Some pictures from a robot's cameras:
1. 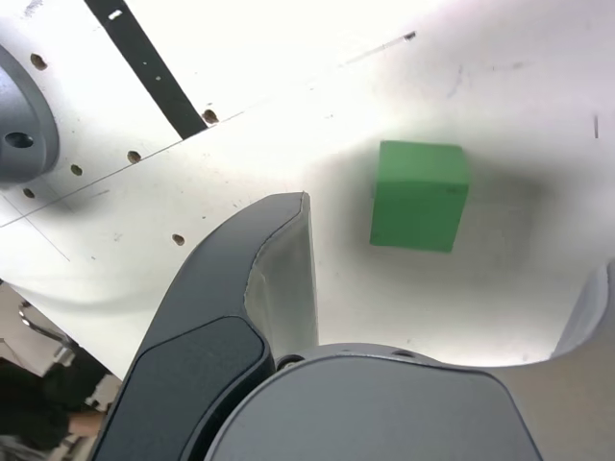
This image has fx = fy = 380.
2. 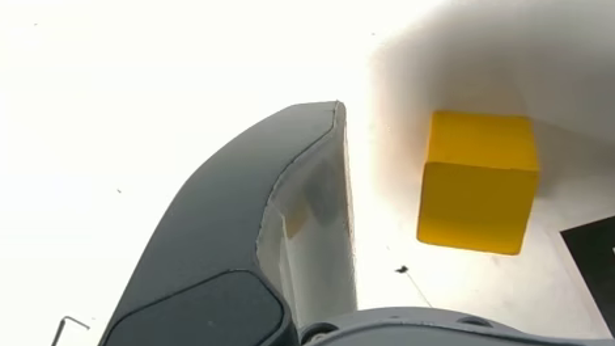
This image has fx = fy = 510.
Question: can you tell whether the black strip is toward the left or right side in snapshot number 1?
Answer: left

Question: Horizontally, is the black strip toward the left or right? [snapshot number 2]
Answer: right

